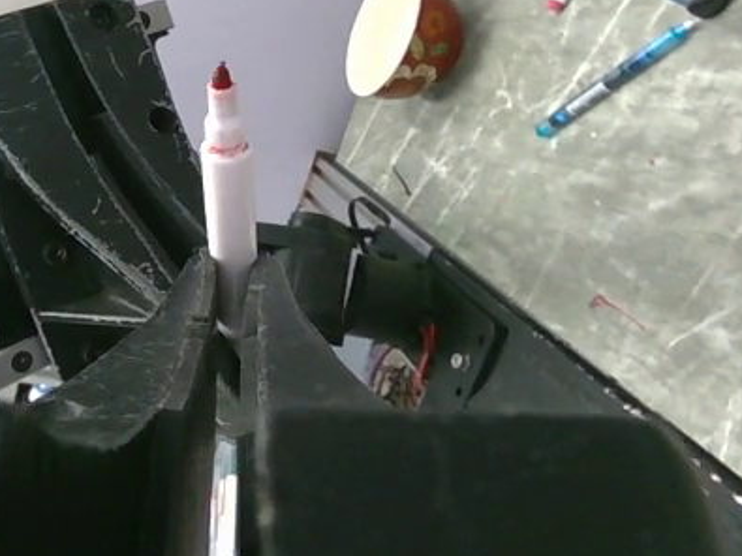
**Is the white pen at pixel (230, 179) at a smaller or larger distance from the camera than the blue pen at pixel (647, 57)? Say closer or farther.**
Closer

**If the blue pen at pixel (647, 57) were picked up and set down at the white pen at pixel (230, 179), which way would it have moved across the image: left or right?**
Left

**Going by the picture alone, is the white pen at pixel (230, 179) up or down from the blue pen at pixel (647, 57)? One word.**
Down

